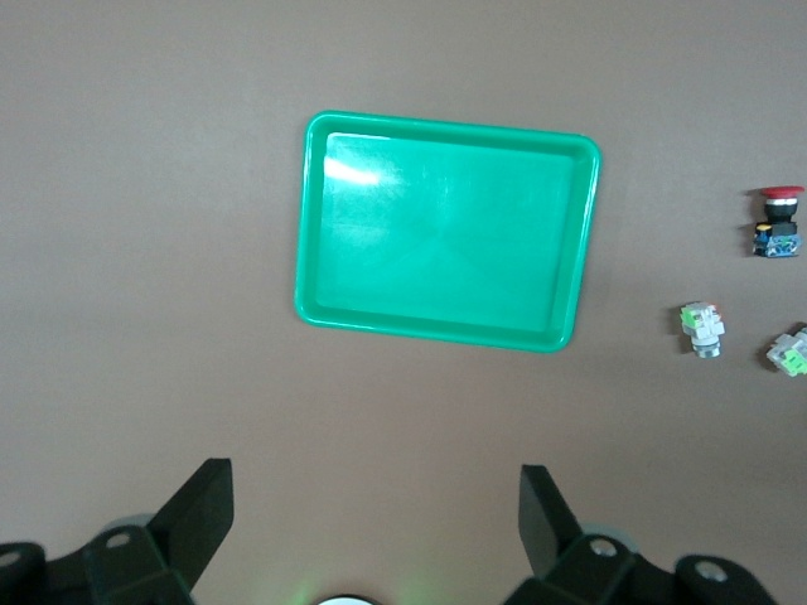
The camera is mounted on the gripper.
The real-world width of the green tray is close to 33.4cm.
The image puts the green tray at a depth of 59.1cm.
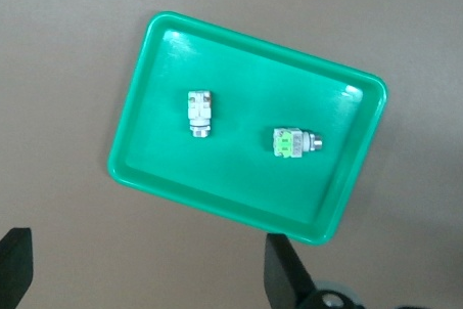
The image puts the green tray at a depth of 56.0cm.
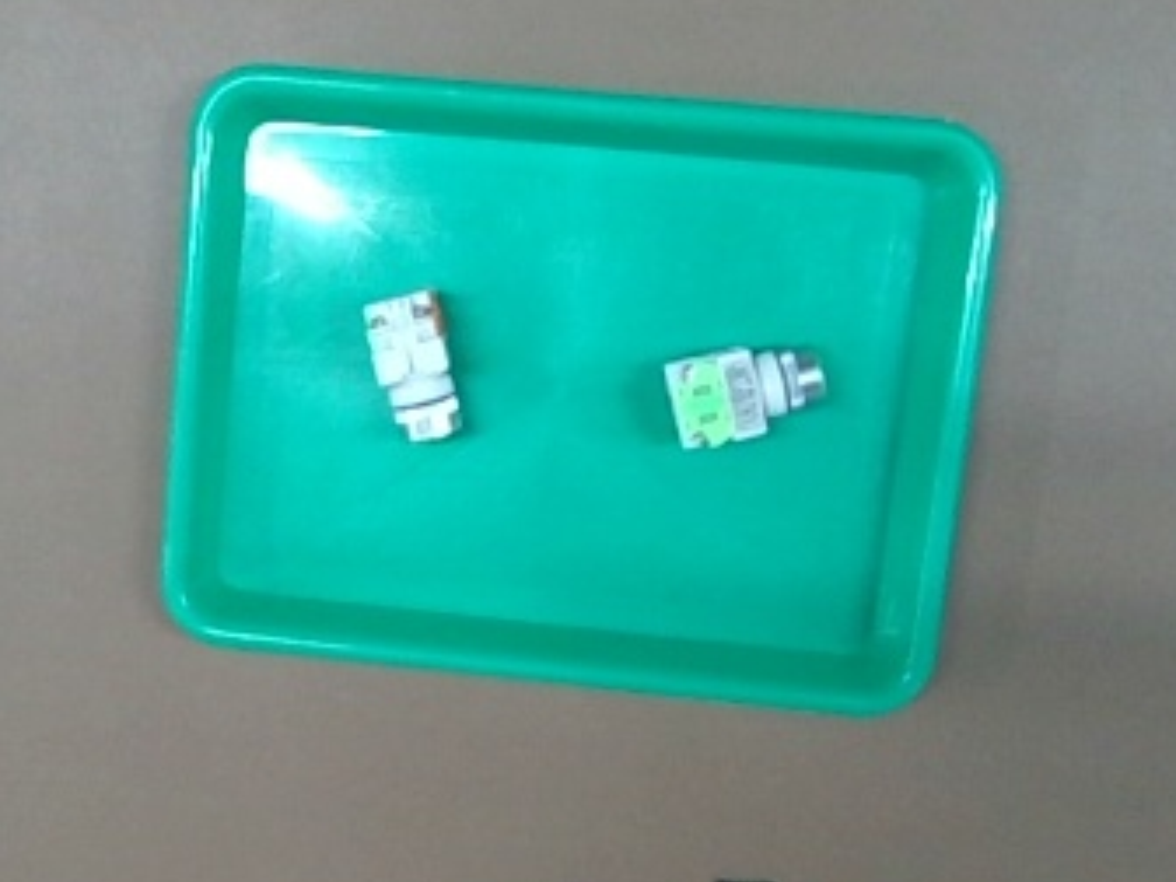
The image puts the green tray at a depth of 59.1cm.
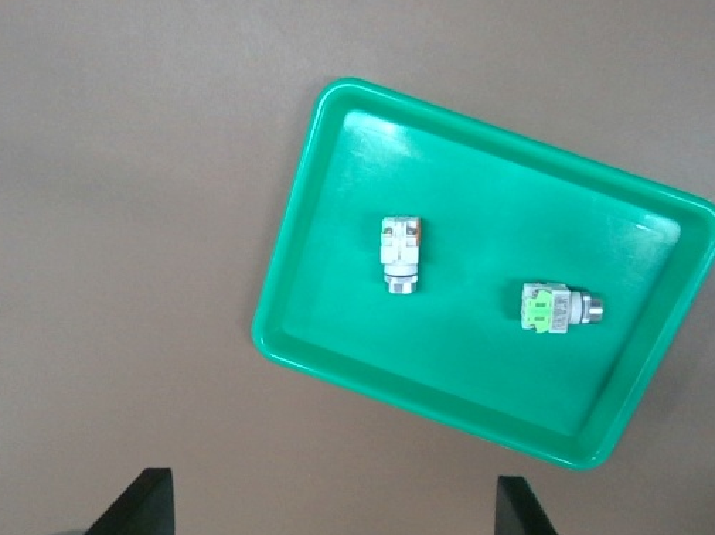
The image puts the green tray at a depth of 45.9cm.
